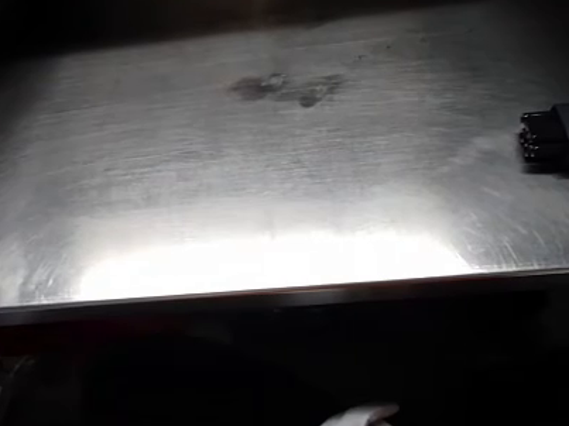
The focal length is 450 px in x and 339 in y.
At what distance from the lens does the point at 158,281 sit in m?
0.25

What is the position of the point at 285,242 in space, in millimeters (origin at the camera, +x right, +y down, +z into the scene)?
(0, 22, 260)

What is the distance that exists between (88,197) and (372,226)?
19.4 cm

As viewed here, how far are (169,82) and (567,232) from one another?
1.124 feet

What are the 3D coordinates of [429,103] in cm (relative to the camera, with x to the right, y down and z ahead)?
(10.5, -10.6, 33.0)

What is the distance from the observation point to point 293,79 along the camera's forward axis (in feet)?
1.23

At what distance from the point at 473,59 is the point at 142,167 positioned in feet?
0.93

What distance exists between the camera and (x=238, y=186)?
29.7 cm

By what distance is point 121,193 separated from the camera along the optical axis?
30.8 centimetres

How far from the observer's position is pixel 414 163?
0.29 metres

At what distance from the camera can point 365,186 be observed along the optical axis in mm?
280

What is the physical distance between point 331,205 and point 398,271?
0.222 ft

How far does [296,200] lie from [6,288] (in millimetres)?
187

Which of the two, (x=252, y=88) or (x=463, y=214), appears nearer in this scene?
(x=463, y=214)

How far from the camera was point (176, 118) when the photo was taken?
0.36 m

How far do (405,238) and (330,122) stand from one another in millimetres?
138

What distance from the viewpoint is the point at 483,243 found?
0.24 metres

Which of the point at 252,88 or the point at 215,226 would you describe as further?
the point at 252,88

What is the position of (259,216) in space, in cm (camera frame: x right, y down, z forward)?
(-1.6, 0.3, 27.7)

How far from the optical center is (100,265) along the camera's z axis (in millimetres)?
266
